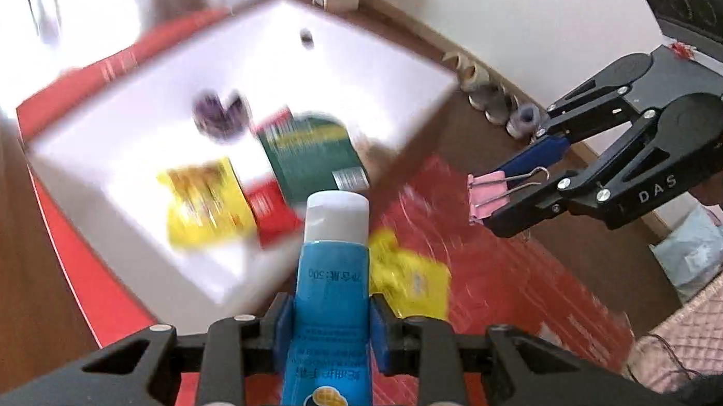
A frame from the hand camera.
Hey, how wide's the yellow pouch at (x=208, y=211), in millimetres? Around 72 mm
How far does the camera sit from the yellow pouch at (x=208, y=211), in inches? Around 13.3 in
